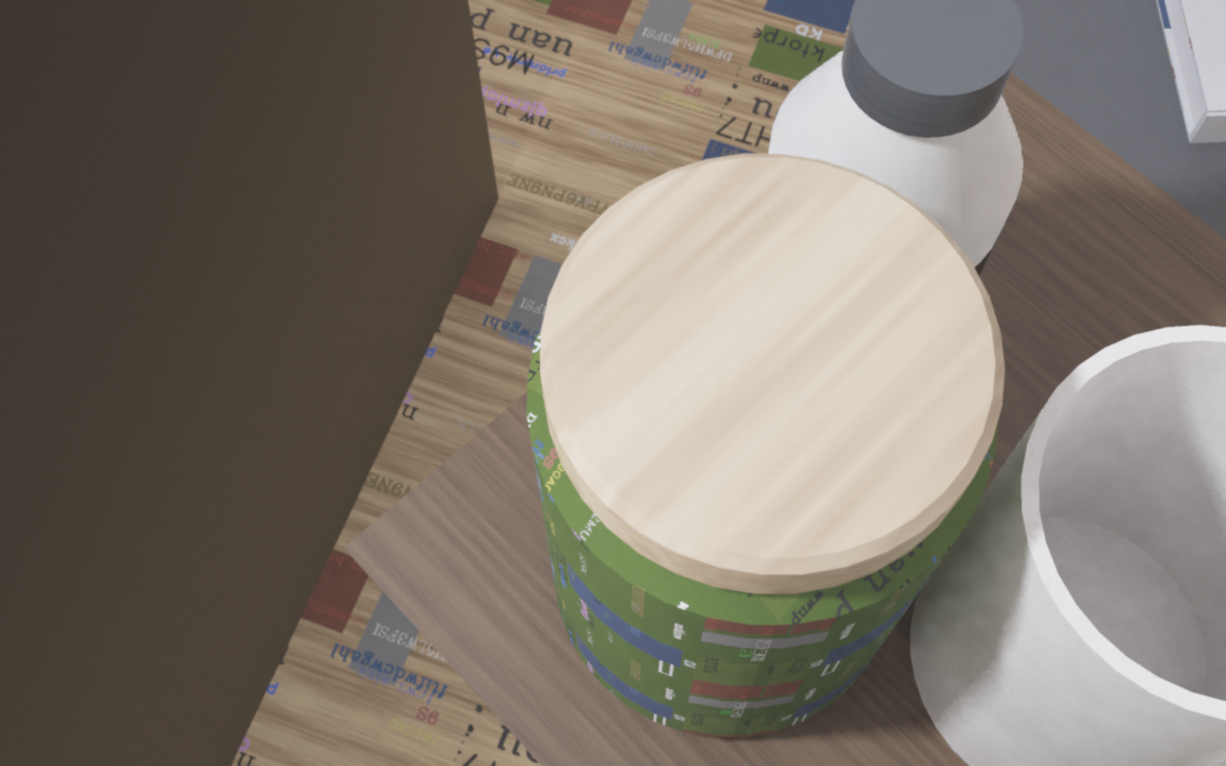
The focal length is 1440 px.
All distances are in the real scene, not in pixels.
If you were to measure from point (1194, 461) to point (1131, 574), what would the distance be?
0.171ft

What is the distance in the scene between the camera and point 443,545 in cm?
35.5

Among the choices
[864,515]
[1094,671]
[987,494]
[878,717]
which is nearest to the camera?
[864,515]

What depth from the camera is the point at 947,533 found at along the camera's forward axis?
239 millimetres

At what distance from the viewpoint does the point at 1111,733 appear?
0.262 metres

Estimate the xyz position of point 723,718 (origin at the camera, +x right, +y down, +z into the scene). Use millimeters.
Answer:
(24, 72, 309)

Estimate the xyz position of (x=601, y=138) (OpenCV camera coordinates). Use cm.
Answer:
(-1.1, -23.4, 137.0)

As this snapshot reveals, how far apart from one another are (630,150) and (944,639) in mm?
1092

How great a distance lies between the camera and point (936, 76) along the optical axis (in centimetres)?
24.8

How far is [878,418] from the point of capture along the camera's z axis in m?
0.227

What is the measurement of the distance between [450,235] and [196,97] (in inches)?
20.00

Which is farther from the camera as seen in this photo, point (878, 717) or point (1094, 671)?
point (878, 717)

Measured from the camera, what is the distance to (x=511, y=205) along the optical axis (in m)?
1.341

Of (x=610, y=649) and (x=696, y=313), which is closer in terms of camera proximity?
(x=696, y=313)

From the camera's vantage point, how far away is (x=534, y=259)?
131.8 cm

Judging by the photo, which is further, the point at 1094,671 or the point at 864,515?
the point at 1094,671

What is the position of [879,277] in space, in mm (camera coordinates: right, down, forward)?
(44, -17, 237)

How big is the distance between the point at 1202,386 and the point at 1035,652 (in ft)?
0.208

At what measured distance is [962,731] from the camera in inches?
12.64

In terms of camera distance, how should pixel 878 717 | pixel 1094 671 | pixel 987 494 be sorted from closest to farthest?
pixel 1094 671
pixel 987 494
pixel 878 717

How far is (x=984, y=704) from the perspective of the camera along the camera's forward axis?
11.75 inches

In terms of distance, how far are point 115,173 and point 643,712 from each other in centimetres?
46.2

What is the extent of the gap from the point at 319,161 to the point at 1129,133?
610 millimetres
